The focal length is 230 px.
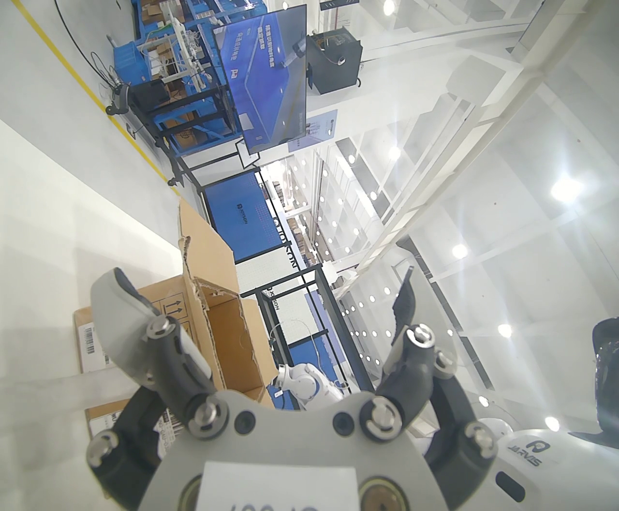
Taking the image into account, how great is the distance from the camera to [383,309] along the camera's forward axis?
623.2 cm

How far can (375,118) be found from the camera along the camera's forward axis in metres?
3.746

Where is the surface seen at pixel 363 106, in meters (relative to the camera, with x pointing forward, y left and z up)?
(3.451, -1.041, 2.335)

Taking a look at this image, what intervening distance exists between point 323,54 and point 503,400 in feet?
23.260

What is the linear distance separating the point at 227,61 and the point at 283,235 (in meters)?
2.209

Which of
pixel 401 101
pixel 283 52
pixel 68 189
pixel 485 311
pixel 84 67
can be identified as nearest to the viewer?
pixel 68 189

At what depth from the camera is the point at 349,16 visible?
340.0cm

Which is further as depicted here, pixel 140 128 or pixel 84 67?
pixel 140 128

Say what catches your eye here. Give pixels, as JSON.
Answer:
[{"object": "box", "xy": [213, 309]}]

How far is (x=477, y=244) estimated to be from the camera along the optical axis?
4578mm

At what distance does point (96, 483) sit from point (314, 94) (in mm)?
4055

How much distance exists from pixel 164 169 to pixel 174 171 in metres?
0.175

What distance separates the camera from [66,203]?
34.3cm

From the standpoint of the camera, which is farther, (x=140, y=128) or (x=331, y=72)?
(x=331, y=72)

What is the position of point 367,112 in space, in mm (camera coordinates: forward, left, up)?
(3578, -1140, 2326)

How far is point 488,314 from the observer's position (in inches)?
182.22

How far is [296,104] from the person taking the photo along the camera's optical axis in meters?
2.786

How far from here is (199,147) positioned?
311.7 cm
